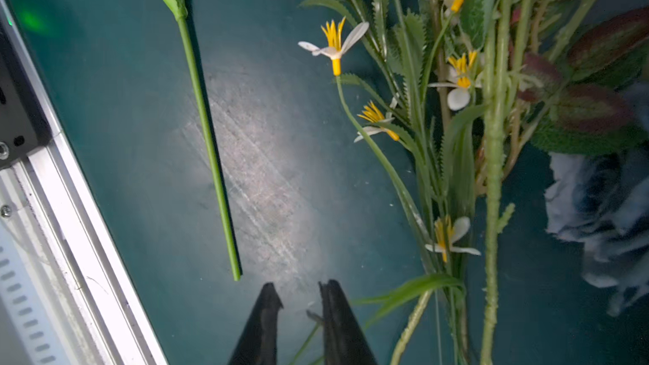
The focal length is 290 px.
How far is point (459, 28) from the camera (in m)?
0.14
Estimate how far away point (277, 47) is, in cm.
18.0
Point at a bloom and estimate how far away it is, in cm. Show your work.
Location: (451, 230)
Edges: (445, 216), (453, 251)
Span in the image = sqrt((453 - 445)^2 + (251 - 216)^2) = 36 px
Real span ≈ 2.1 cm
Depth = focal length * real span / span in the image = 290 * 2.1 / 36 = 16.9 cm
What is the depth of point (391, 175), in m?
0.18
